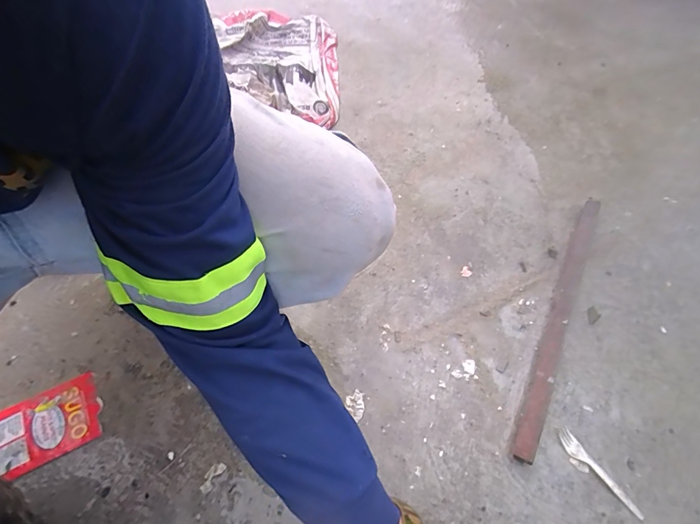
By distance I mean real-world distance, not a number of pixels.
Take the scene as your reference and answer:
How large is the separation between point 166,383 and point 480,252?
613 millimetres

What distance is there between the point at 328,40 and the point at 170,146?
0.995 metres

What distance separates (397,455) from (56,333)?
0.571 meters

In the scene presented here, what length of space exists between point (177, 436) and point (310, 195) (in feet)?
1.556

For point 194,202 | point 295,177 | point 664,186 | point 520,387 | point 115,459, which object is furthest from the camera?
point 664,186

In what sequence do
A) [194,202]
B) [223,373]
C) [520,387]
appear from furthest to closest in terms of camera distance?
[520,387] → [223,373] → [194,202]

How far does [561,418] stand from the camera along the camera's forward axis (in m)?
0.591

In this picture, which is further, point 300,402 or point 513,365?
point 513,365

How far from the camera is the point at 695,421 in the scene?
59.8 centimetres

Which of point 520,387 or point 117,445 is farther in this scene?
point 520,387

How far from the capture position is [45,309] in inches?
24.03

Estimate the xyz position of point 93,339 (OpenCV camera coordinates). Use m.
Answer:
(-0.414, 0.126, 0.596)

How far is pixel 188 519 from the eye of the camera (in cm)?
49.2

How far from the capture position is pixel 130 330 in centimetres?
61.5

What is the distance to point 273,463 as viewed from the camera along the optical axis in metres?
0.290

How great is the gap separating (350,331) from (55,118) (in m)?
0.523

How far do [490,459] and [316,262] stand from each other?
47.7 cm

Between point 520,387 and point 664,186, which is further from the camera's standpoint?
point 664,186

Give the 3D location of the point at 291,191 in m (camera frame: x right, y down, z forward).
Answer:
(-0.041, -0.049, 0.255)

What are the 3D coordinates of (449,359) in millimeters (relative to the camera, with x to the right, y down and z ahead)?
(169, 167, 628)

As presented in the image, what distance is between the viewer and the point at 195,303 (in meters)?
0.242

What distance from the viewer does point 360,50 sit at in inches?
40.49

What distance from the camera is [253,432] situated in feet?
0.953
